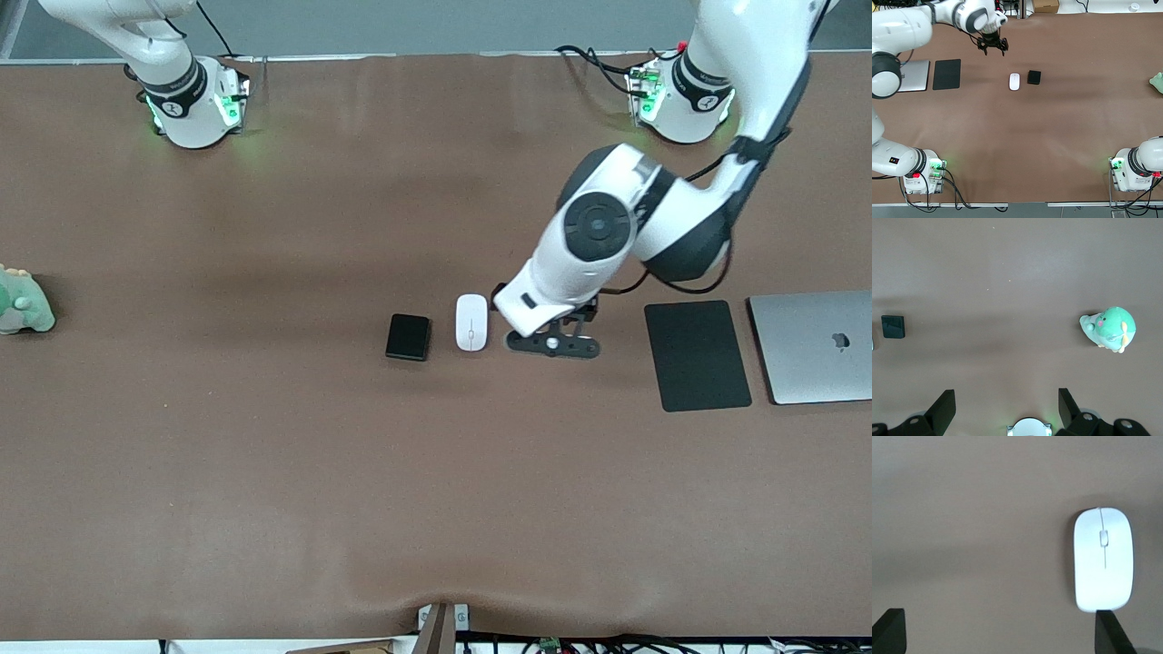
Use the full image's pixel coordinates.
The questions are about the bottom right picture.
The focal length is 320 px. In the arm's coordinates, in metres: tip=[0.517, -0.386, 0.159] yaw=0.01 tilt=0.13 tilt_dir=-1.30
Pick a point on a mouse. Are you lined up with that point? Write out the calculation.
Mouse: pixel (1104, 558)
Spot straight below the gripper: (1004, 531)
Gap right in the picture ≈ 0.095 m
Gap up in the picture ≈ -0.023 m
Picture right, in the arm's axes = (cos(yaw), sin(yaw)) = (cos(0.01), sin(0.01)) = (1.000, 0.010)
Picture up, in the arm's axes = (-sin(yaw), cos(yaw)) = (-0.010, 1.000)
Move = gap right × picture right + gap up × picture up = 0.095 × (1.000, 0.010) + (-0.023) × (-0.010, 1.000) = (0.095, -0.022) m
New position = tip + move = (0.517, -0.386) + (0.095, -0.022) = (0.612, -0.408) m
Length of the move = √(0.095² + (-0.022)²) = 0.098 m
Lined up (within 0.02 m)? 0.098 ≥ 0.02, so no
